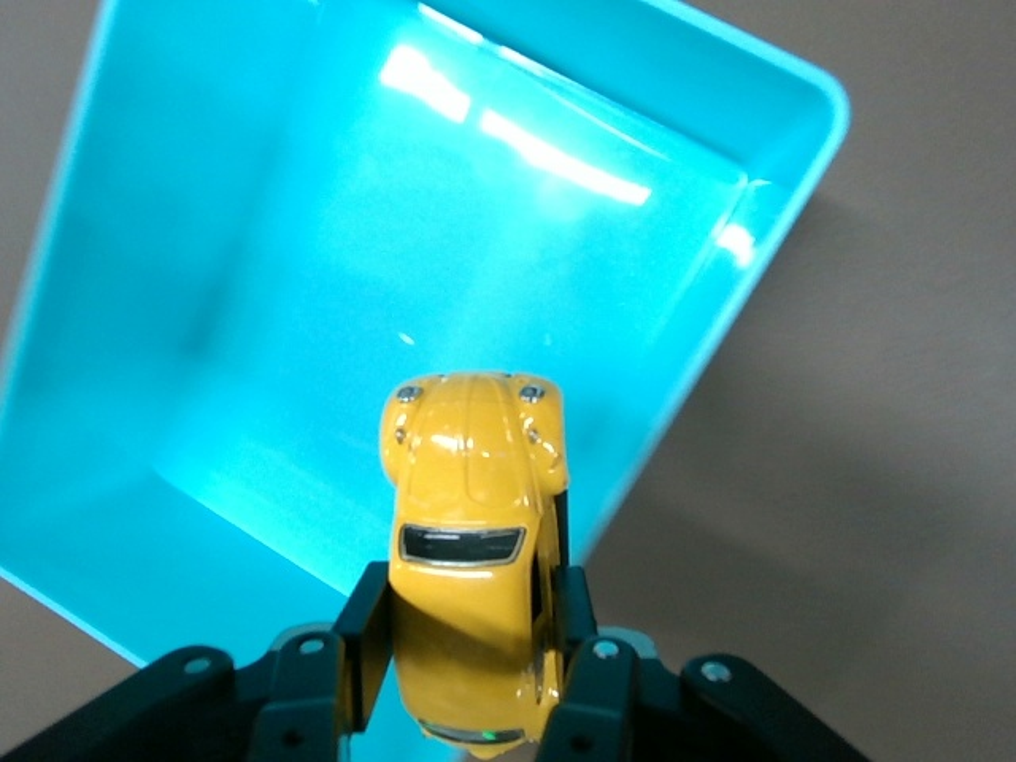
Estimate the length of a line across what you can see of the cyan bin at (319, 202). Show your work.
Actual size ≈ 26.4 cm
Edge pixels: (11, 332), (724, 332)
Size in the image = 724 − 11 = 713 px
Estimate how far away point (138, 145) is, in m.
0.241
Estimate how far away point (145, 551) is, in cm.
31.1
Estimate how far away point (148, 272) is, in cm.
27.3
